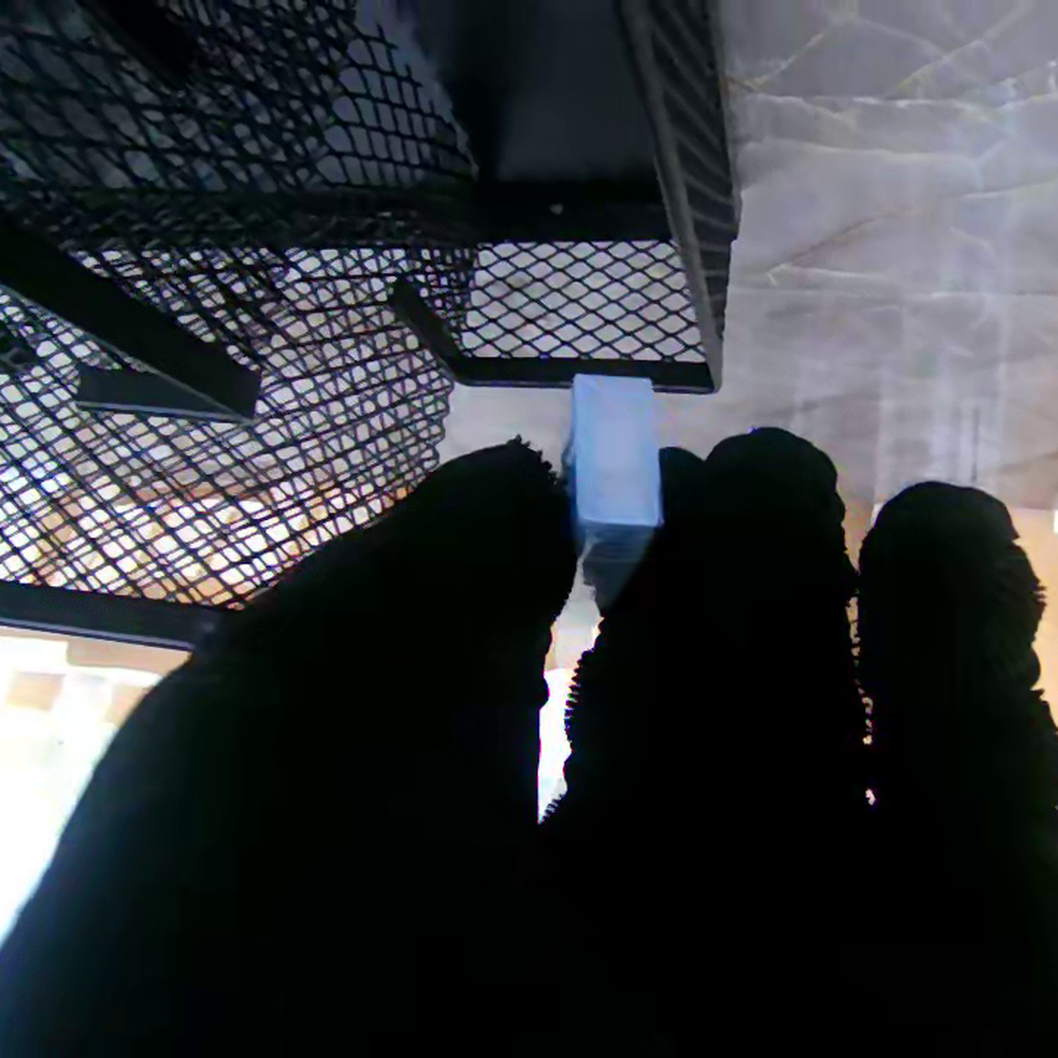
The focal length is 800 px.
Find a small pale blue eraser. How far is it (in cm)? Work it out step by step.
Pixel: (614, 450)
Endpoints: (571, 494), (659, 488)
Size in pixels = sqrt((659 - 571)**2 + (494 - 488)**2) = 88 px
Actual size ~ 1.0 cm
Distance from the camera = focal length * actual size / size in pixels = 800 * 1.0 / 88 = 9.1 cm
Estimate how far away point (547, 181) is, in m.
0.160
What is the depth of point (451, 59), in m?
0.131
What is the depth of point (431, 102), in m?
0.138
